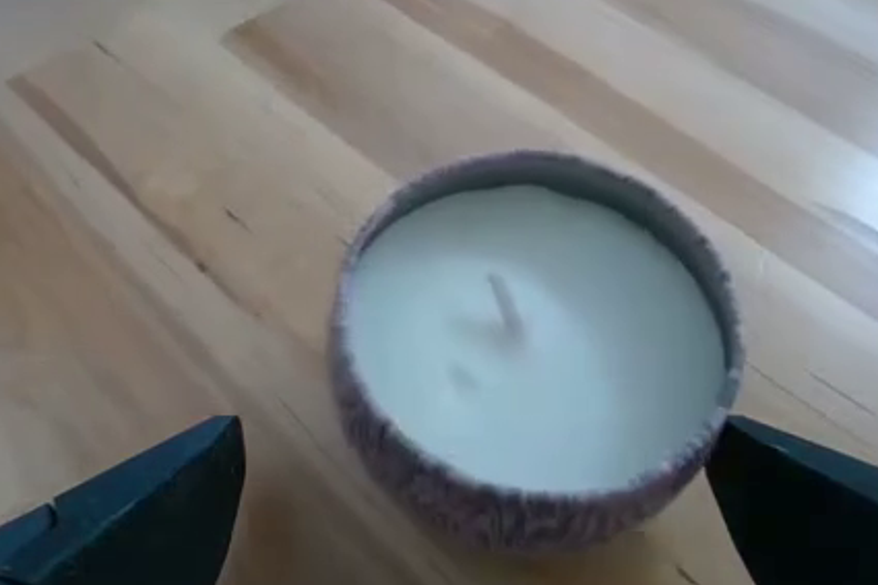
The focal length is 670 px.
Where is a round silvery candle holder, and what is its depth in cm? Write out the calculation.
Location: (511, 519)
Edges: (342, 269), (717, 433)
Size in the image = √((717 − 342)² + (433 − 269)²) = 409 px
Real size ≈ 5.8 cm
Distance = focal length × real size ÷ size in the image = 670 × 5.8 ÷ 409 = 9.5 cm
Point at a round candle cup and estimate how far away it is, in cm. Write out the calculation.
Location: (534, 356)
Edges: (342, 277), (720, 428)
Size in the image = √((720 − 342)² + (428 − 277)²) = 407 px
Real size ≈ 5.8 cm
Distance = focal length × real size ÷ size in the image = 670 × 5.8 ÷ 407 = 9.5 cm
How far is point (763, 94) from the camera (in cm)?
17.4
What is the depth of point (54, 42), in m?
0.176
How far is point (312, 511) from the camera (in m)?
0.118
